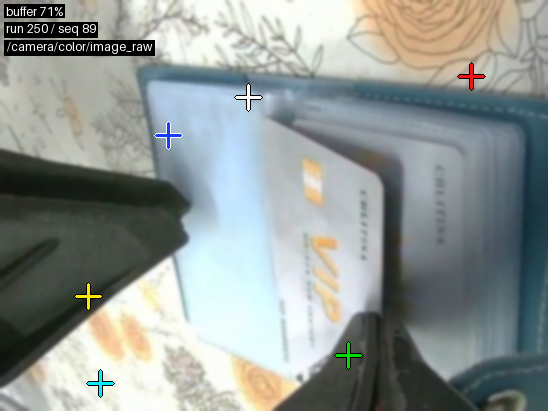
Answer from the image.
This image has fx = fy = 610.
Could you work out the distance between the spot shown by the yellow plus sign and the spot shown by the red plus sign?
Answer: 13.3 cm
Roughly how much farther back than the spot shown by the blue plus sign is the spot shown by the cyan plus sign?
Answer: 19.1 cm
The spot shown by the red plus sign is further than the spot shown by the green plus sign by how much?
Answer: 2.0 cm
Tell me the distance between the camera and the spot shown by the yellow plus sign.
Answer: 19.8 cm
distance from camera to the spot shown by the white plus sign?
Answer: 17.3 cm
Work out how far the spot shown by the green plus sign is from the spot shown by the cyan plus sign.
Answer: 32.5 cm
